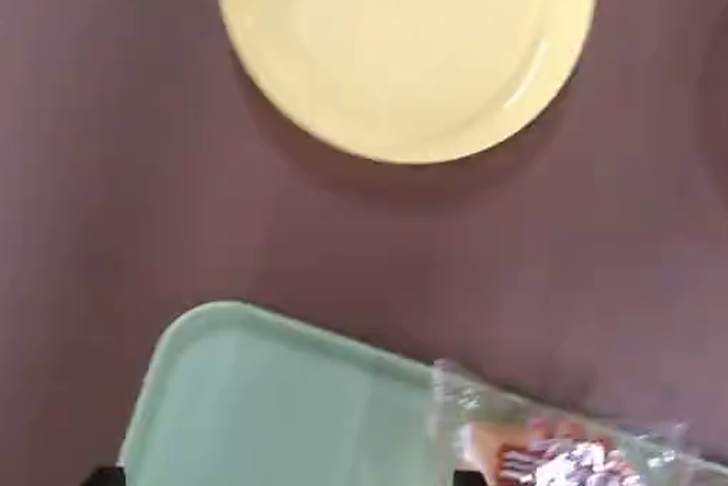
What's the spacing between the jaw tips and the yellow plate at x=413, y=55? Approx. 22.0 centimeters.
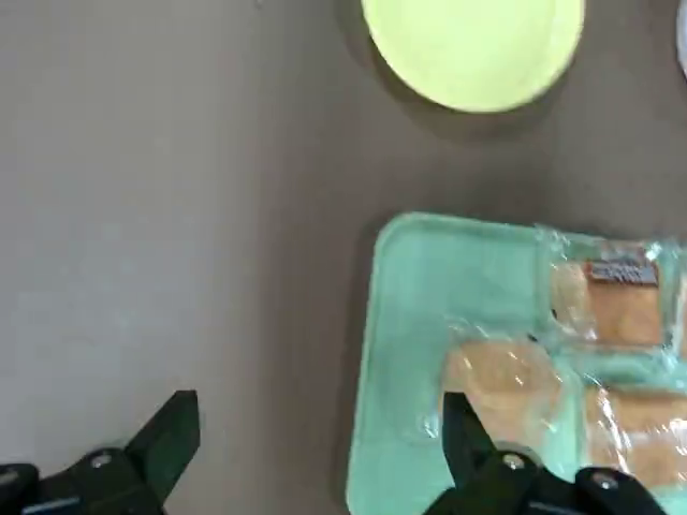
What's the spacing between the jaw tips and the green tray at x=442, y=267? Approx. 21.7 centimeters.
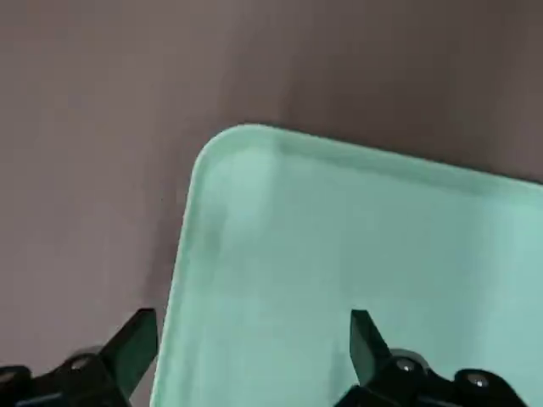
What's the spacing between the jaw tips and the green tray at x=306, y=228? Approx. 6.3 centimeters.
